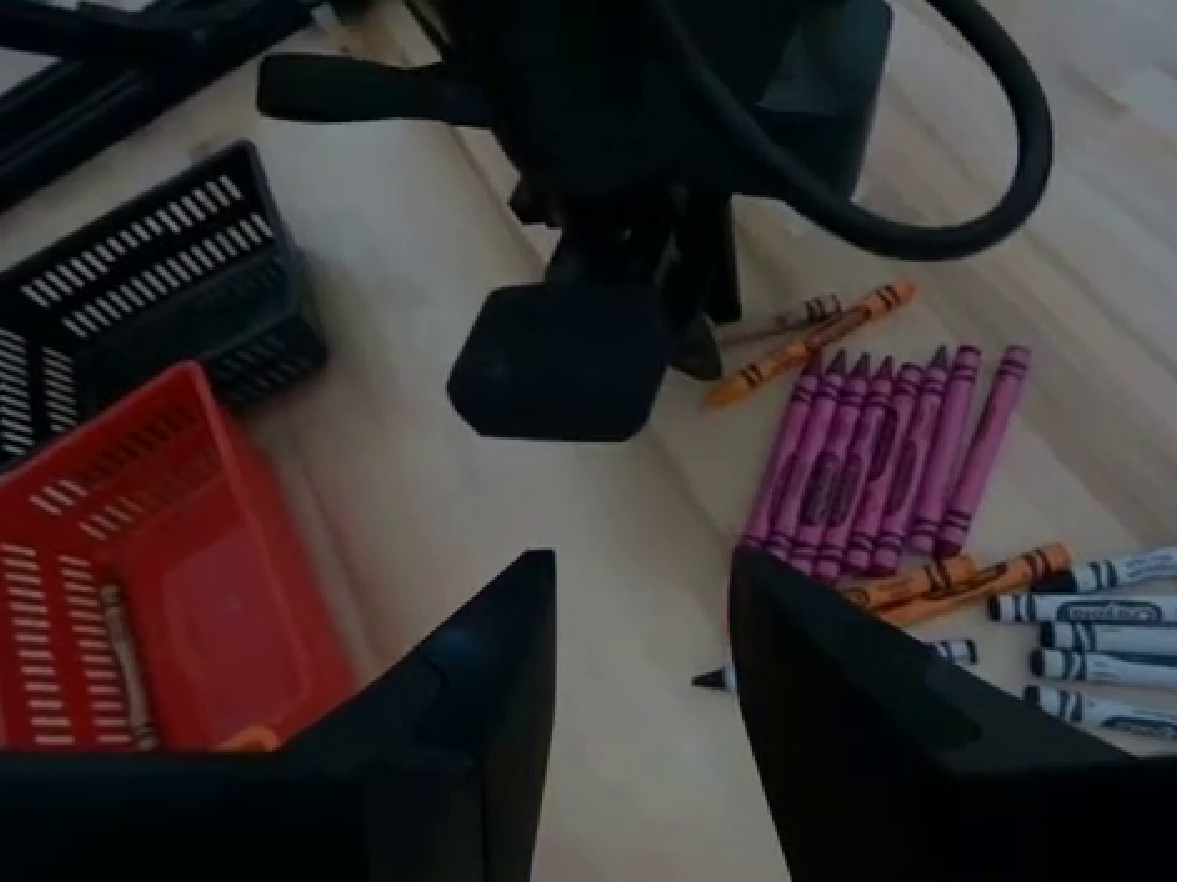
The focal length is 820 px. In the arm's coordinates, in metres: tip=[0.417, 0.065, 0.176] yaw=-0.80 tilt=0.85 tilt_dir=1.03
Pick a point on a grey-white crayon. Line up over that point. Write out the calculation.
Grey-white crayon: pixel (1170, 728)
Where the gripper would land: (755, 727)
Offset right in the picture ≈ 0.119 m
Offset up in the picture ≈ -0.004 m
Picture right, in the arm's axes = (cos(yaw), sin(yaw)) = (cos(-0.80), sin(-0.80)) = (0.697, -0.717)
Picture up, in the arm's axes = (-sin(yaw), cos(yaw)) = (0.717, 0.697)
Move = offset right × picture right + offset up × picture up = 0.119 × (0.697, -0.717) + (-0.004) × (0.717, 0.697) = (0.080, -0.088) m
Goal = tip + move = (0.417, 0.065) + (0.080, -0.088) = (0.497, -0.023) m
Distance to move = √(0.080² + (-0.088)²) = 0.119 m
Lined up already (within 0.02 m)? 0.119 ≥ 0.02, so no
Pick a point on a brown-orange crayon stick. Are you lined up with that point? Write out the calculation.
Brown-orange crayon stick: pixel (1015, 573)
Where the gripper would land: (755, 727)
Offset right in the picture ≈ 0.088 m
Offset up in the picture ≈ 0.044 m
Picture right, in the arm's axes = (cos(yaw), sin(yaw)) = (cos(-0.80), sin(-0.80)) = (0.697, -0.717)
Picture up, in the arm's axes = (-sin(yaw), cos(yaw)) = (0.717, 0.697)
Move = offset right × picture right + offset up × picture up = 0.088 × (0.697, -0.717) + 0.044 × (0.717, 0.697) = (0.093, -0.032) m
Goal = tip + move = (0.417, 0.065) + (0.093, -0.032) = (0.510, 0.033) m
Distance to move = √(0.093² + (-0.032)²) = 0.098 m
Lined up (within 0.02 m)? 0.098 ≥ 0.02, so no
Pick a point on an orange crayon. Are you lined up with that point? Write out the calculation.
Orange crayon: pixel (893, 296)
Where the gripper would land: (755, 727)
Offset right in the picture ≈ 0.068 m
Offset up in the picture ≈ 0.157 m
Picture right, in the arm's axes = (cos(yaw), sin(yaw)) = (cos(-0.80), sin(-0.80)) = (0.697, -0.717)
Picture up, in the arm's axes = (-sin(yaw), cos(yaw)) = (0.717, 0.697)
Move = offset right × picture right + offset up × picture up = 0.068 × (0.697, -0.717) + 0.157 × (0.717, 0.697) = (0.160, 0.061) m
Goal = tip + move = (0.417, 0.065) + (0.160, 0.061) = (0.577, 0.126) m
Distance to move = √(0.160² + 0.061²) = 0.171 m
Lined up (within 0.02 m)? 0.171 ≥ 0.02, so no
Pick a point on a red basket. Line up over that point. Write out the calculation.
Red basket: pixel (143, 508)
Where the gripper would land: (755, 727)
Offset right in the picture ≈ -0.253 m
Offset up in the picture ≈ 0.095 m
Picture right, in the arm's axes = (cos(yaw), sin(yaw)) = (cos(-0.80), sin(-0.80)) = (0.697, -0.717)
Picture up, in the arm's axes = (-sin(yaw), cos(yaw)) = (0.717, 0.697)
Move = offset right × picture right + offset up × picture up = -0.253 × (0.697, -0.717) + 0.095 × (0.717, 0.697) = (-0.108, 0.248) m
Goal = tip + move = (0.417, 0.065) + (-0.108, 0.248) = (0.309, 0.313) m
Distance to move = √((-0.108)² + 0.248²) = 0.270 m
Lined up already (within 0.02 m)? 0.270 ≥ 0.02, so no
